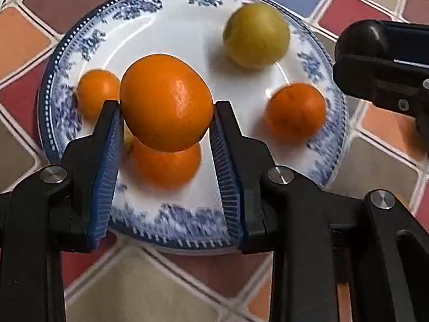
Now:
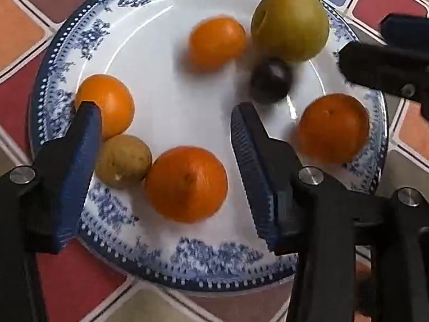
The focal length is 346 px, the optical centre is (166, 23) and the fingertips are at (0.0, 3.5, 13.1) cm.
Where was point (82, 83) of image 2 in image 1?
[82, 77]
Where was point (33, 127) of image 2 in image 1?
[40, 116]
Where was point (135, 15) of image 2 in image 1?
[127, 26]
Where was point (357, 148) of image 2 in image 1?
[317, 128]
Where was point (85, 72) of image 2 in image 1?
[84, 69]
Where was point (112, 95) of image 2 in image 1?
[107, 83]
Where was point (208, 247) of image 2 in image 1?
[186, 211]
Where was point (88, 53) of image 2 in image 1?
[87, 55]
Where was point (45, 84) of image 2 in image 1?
[51, 79]
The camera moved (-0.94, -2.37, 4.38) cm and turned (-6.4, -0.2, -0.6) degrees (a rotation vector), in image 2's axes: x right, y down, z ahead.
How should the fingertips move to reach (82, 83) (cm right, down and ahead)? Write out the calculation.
Match in image 1: (82, 77)
Lens distortion: small
Corrected for the turn = (82, 77) rotated by (6.4, 0.2, 0.6) degrees = (84, 37)
Disparity in y = 37 - 83 = -46 px
Pixels from centre = 37 - 23 = 14 px
Depth = (focal length * move down - pixels from centre * move ahead) / disparity = (346 * (-2.37) - 14 * 4.38) / (-46) = (-820.02 - 61.32) / (-46) = -881.34 / (-46) = 19.2 cm
Right of the camera ~ -4.8 cm
Down from the camera ~ 3.4 cm
From the fingertips = (right, down, depth) - fingertips = (-4.8, 3.4, 19.2) - (0.0, 3.5, 13.1) = (-4.8, -0.1, 6.1) cm
Is that point where the fingertips would close? no
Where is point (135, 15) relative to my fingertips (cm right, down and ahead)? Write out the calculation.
Match in image 1: (127, 26)
Lens distortion: small
Corrected for the turn = (127, 26) rotated by (6.4, 0.2, 0.6) degrees = (128, -13)
Disparity in y = -13 - 15 = -28 px
Pixels from centre = -13 - 23 = -36 px
Depth = (focal length * move down - pixels from centre * move ahead) / disparity = (346 * (-2.37) - (-36) * 4.38) / (-28) = (-820.02 - (-157.68)) / (-28) = -662.34 / (-28) = 23.7 cm
Right of the camera = (x - centre x) * depth / focal length = (135 - 166) * 23.7 / 346 = -2.1 cm
Down from the camera = (y - centre y) * depth / focal length = (15 - 23) * 23.7 / 346 = -0.5 cm
From the fingertips = (right, down, depth) - fingertips = (-2.1, -0.5, 23.7) - (0.0, 3.5, 13.1) = (-2.1, -4.0, 10.6) cm
Is that point where the fingertips would close? no
